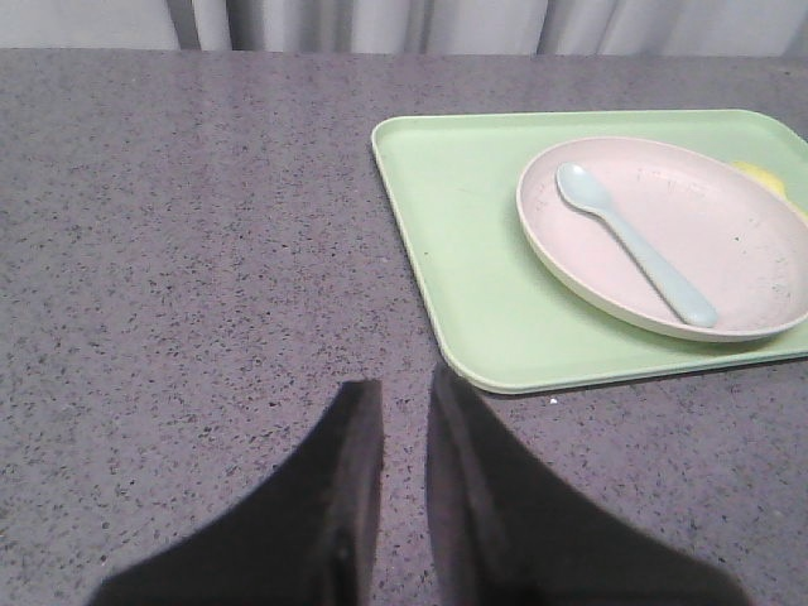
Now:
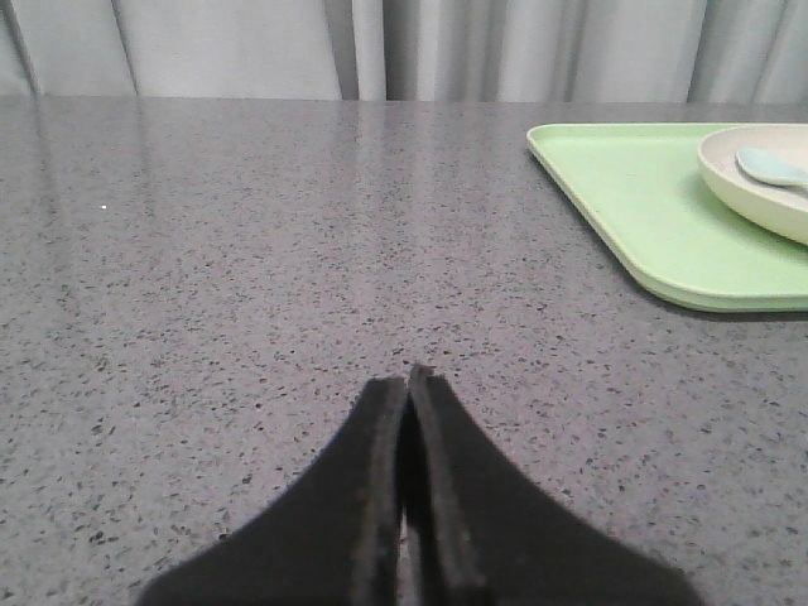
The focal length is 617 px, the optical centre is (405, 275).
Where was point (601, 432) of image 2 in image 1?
[395, 550]
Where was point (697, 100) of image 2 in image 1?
[546, 52]
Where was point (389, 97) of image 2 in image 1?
[234, 44]
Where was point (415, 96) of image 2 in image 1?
[263, 42]
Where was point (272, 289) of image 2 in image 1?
[110, 393]
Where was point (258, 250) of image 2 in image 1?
[93, 331]
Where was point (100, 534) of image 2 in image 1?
out of view
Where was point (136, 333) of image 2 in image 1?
out of view
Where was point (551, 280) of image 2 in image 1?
[376, 355]
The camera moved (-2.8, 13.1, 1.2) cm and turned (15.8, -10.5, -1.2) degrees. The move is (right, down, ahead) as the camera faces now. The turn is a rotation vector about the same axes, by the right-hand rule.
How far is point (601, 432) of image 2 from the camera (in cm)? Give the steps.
Match in image 1: (395, 550)
Lens distortion: small
Corrected for the turn = (395, 550) rotated by (-15.8, 10.5, 1.2) degrees = (510, 797)
Parallax in y = 797 - 432 = 365 px
Pixels from centre = 797 - 275 = 522 px
Depth = (focal length * move down - pixels from centre * move ahead) / parallax = (617 * 13.1 - 522 * 1.2) / 365 = (8082.7 - 626.4) / 365 = 7456.3 / 365 = 20.4 cm
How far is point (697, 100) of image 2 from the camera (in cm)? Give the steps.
Match in image 1: (546, 52)
Lens distortion: small
Corrected for the turn = (546, 52) rotated by (-15.8, 10.5, 1.2) degrees = (663, 228)
Parallax in y = 228 - 100 = 128 px
Pixels from centre = 228 - 275 = -47 px
Depth = (focal length * move down - pixels from centre * move ahead) / parallax = (617 * 13.1 - (-47) * 1.2) / 128 = (8082.7 - (-56.4)) / 128 = 8139.1 / 128 = 63.6 cm
